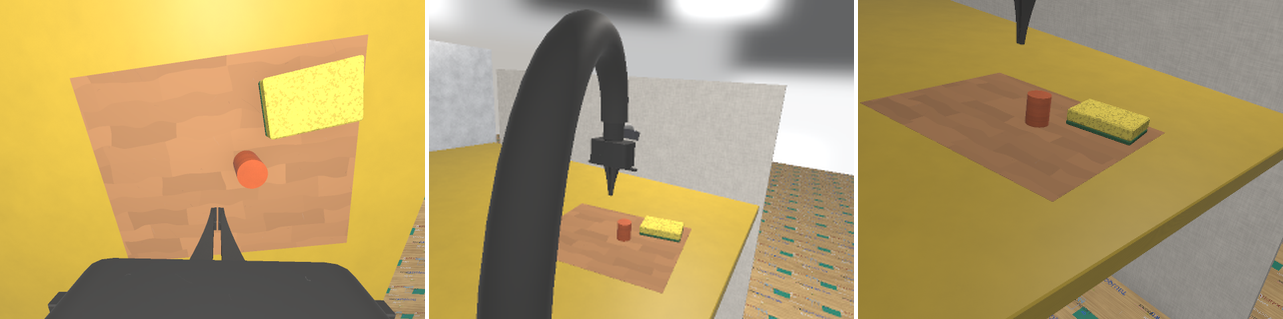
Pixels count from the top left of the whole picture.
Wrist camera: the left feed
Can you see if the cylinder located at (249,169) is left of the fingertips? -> No.
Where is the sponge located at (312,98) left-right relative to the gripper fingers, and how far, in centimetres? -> I'd say 10.4 centimetres right.
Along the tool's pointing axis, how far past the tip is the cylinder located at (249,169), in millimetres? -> 62 millimetres forward.
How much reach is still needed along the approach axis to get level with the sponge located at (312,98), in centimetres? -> Approx. 8.0 centimetres.
